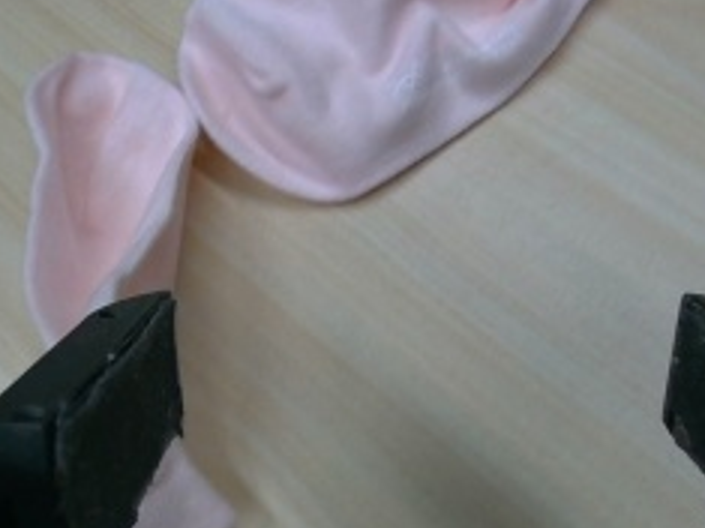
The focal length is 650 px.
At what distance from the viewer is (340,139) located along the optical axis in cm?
17.7

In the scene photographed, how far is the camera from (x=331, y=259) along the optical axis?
0.589 ft

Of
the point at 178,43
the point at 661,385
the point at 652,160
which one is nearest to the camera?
the point at 661,385

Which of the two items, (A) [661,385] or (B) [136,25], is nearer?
(A) [661,385]

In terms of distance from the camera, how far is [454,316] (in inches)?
6.60

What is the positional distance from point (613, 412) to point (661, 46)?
0.108m

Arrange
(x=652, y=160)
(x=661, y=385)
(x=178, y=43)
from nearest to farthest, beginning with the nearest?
(x=661, y=385), (x=652, y=160), (x=178, y=43)

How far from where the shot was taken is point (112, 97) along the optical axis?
0.201 m

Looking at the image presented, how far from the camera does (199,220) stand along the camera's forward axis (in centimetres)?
19.1

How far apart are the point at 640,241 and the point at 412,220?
0.060m

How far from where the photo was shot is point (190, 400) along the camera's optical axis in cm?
17.1

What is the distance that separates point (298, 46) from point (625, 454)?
0.443 ft

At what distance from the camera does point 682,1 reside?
0.634 ft

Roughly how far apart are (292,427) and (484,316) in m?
0.056

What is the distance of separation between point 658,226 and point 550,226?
0.027 m

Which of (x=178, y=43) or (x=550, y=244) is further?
(x=178, y=43)

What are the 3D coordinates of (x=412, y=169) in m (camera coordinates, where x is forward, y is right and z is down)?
(0.186, 0.017, -0.027)

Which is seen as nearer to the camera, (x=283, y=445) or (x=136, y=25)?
(x=283, y=445)

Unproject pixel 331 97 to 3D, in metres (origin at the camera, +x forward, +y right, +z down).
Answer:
(0.179, -0.006, -0.045)

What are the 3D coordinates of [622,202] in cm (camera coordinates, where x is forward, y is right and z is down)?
(17.2, 7.2, -1.6)

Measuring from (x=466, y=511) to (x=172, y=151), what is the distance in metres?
0.126

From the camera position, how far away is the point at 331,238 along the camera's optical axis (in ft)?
0.597

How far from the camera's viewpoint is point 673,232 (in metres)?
0.167
